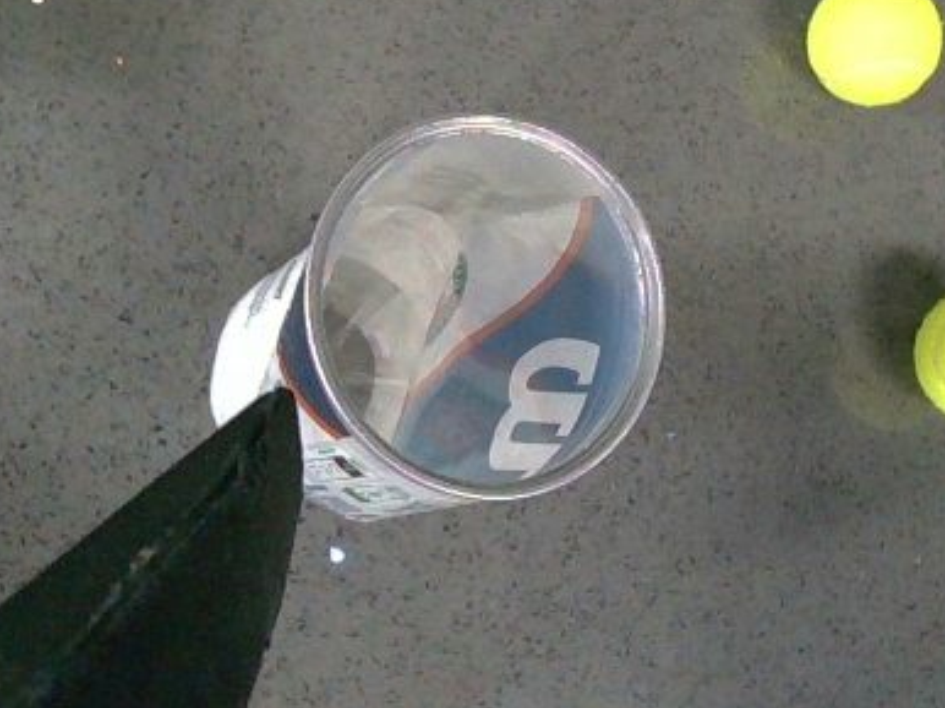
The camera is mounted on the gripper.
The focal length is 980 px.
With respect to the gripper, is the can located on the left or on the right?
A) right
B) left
B
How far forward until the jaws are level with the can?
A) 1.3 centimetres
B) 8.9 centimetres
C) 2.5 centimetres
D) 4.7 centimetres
B
